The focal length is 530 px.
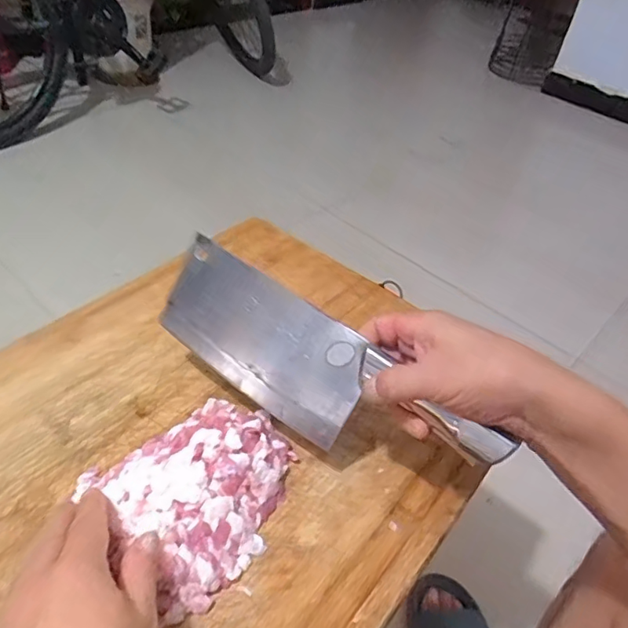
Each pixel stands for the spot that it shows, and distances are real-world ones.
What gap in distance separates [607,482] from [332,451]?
7.87 inches

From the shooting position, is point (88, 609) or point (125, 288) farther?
point (125, 288)

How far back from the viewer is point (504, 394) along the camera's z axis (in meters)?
0.316

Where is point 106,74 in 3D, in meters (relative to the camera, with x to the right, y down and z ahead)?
(-0.799, -0.920, 2.045)

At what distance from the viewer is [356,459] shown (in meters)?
0.431

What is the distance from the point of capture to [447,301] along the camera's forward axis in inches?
55.83

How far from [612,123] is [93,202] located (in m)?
2.134

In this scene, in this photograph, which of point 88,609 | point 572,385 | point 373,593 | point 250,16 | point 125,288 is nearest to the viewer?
point 88,609

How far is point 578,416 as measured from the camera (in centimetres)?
31.6

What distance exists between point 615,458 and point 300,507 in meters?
0.215

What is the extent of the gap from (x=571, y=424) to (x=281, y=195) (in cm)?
138.0

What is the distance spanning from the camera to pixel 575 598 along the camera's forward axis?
468 millimetres

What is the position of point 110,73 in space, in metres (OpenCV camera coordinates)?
(-0.786, -0.928, 2.050)

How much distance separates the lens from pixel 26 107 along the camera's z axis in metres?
1.814

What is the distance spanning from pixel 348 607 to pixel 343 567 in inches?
1.05

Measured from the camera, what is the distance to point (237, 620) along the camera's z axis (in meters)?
0.338

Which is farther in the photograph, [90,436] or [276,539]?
[90,436]

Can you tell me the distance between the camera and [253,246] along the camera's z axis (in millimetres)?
635

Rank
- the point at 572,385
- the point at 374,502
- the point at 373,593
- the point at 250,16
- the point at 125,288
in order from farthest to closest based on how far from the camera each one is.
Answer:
the point at 250,16 > the point at 125,288 > the point at 374,502 > the point at 373,593 > the point at 572,385

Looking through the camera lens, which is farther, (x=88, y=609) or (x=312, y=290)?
(x=312, y=290)

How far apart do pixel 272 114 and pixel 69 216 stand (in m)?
0.895

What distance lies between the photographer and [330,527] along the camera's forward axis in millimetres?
388

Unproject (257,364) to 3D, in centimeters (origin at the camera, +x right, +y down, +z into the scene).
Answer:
(-4.4, 4.0, 41.7)
